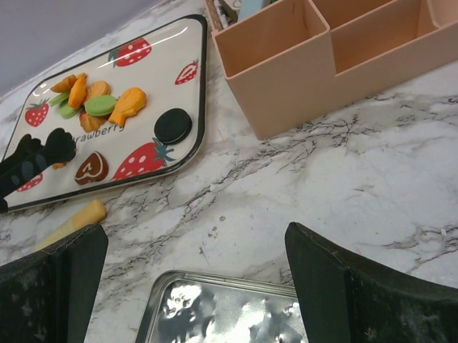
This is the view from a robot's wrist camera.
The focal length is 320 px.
For the black round cookie at (172, 128) and the silver tin at (215, 329), the object farther from the fingertips of the gripper is the black round cookie.
Toward the brown heart cookie at (93, 170), the silver tin at (215, 329) must move in the image in this vertical direction: up.
Moving the silver tin at (215, 329) over to the brown heart cookie at (93, 170) requires a horizontal shift in the frame to the left.
Pushing the brown heart cookie at (93, 170) to the silver tin at (215, 329) moves it, in depth from the camera, closer
